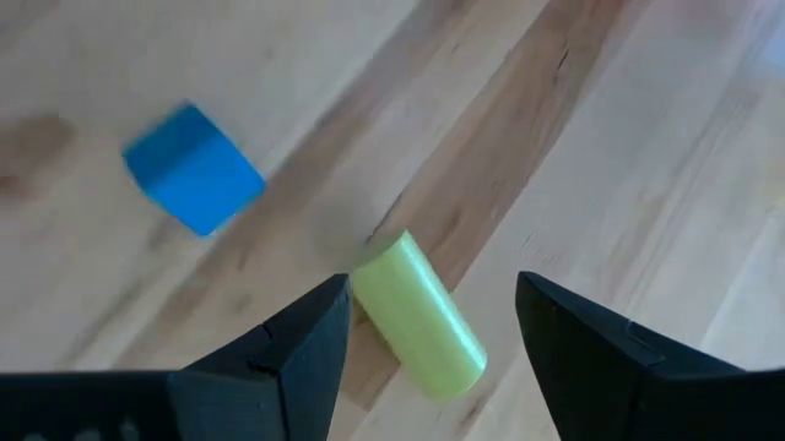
Query: If I'm looking through this camera, how far away is the light green cylinder?
A: 143 mm
B: 71 mm
Result: A
Query: Can I get the width of the blue cube?
A: 26 mm
B: 11 mm
C: 17 mm
D: 40 mm
Result: D
Query: Give me the direct distance from the light green cylinder at (417, 317) to the blue cube at (191, 168).
A: 91 mm
B: 193 mm
Result: A
Query: What's the z-distance of the blue cube from the camera?
A: 127 mm
B: 415 mm
C: 189 mm
D: 280 mm
Result: A
